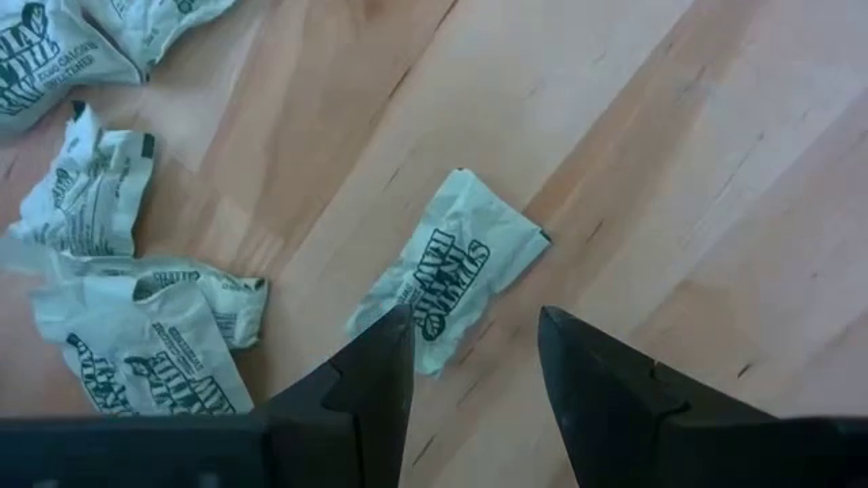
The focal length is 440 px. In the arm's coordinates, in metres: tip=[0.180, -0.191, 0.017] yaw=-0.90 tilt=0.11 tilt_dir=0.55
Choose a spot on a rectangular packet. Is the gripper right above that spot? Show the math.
Rectangular packet: at (145, 353)
Spot straight below the gripper: (473, 306)
Gap right in the image ≈ -0.092 m
Gap up in the image ≈ -0.013 m
Image right, in the arm's axes = (cos(yaw), sin(yaw)) = (cos(-0.90), sin(-0.90)) = (0.622, -0.783)
Image up, in the arm's axes = (-sin(yaw), cos(yaw)) = (0.783, 0.622)
Move = gap right × image right + gap up × image up = -0.092 × (0.622, -0.783) + (-0.013) × (0.783, 0.622) = (-0.067, 0.064) m
New position = tip + move = (0.180, -0.191) + (-0.067, 0.064) = (0.113, -0.127) m
Distance to move = √((-0.067)² + 0.064²) = 0.093 m
Lined up (within 0.02 m)? 0.093 ≥ 0.02, so no
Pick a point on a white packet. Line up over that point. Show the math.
White packet: at (475, 244)
Spot straight below the gripper: (473, 306)
Gap right in the image ≈ 0.001 m
Gap up in the image ≈ 0.017 m
Image right, in the arm's axes = (cos(yaw), sin(yaw)) = (cos(-0.90), sin(-0.90)) = (0.622, -0.783)
Image up, in the arm's axes = (-sin(yaw), cos(yaw)) = (0.783, 0.622)
Move = gap right × image right + gap up × image up = 0.001 × (0.622, -0.783) + 0.017 × (0.783, 0.622) = (0.014, 0.010) m
New position = tip + move = (0.180, -0.191) + (0.014, 0.010) = (0.194, -0.181) m
Distance to move = √(0.014² + 0.010²) = 0.017 m
Lined up already (within 0.02 m)? 0.017 < 0.02, so yes
